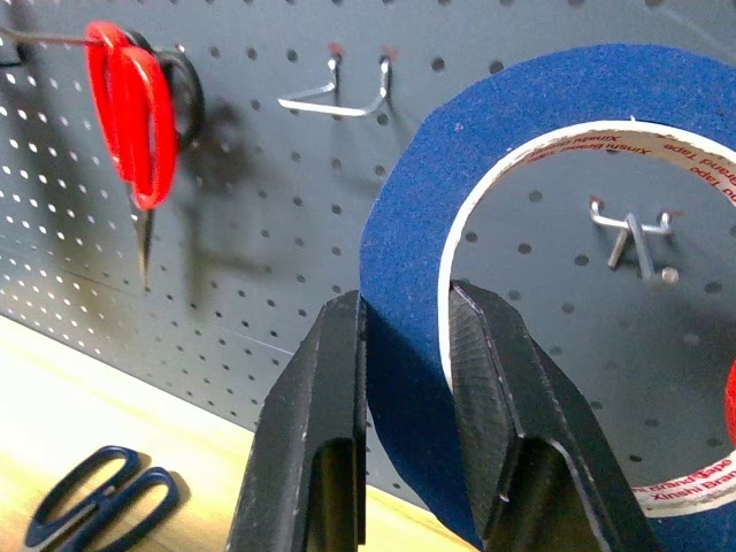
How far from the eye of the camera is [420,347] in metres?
0.094

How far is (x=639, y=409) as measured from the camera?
218 mm

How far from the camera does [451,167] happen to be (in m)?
0.100

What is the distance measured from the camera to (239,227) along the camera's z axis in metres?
0.279

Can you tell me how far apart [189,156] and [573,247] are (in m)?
0.218

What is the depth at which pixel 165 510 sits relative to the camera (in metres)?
0.319

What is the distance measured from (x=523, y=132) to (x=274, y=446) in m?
0.081

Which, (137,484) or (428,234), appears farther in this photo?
(137,484)

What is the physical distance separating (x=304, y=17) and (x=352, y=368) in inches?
7.45

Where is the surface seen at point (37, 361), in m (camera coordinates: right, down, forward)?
(-0.322, 0.089, 0.447)

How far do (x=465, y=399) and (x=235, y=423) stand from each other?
13.61 inches

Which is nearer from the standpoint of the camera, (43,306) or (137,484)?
(137,484)

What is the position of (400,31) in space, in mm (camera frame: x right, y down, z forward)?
(17, -102, 189)

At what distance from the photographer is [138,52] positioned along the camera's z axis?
216mm

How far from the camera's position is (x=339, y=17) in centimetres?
19.8

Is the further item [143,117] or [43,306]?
[43,306]

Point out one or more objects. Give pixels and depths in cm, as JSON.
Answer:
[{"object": "small double hook", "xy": [635, 234], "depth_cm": 18.2}]

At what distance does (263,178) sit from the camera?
255mm
